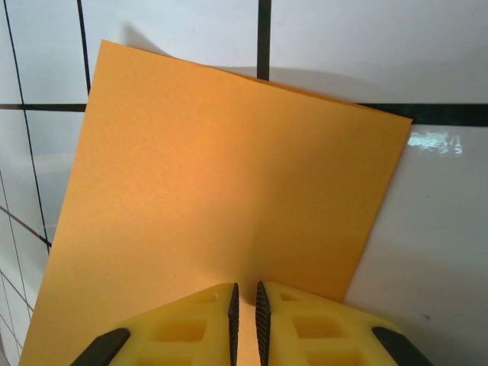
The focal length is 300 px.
Suppose the planner flips the frame vertically. Which side, right or left, holds the tiles at (427, 229)?
Right
Was the camera aimed too far right to have the tiles at (427, 229) centred?
No
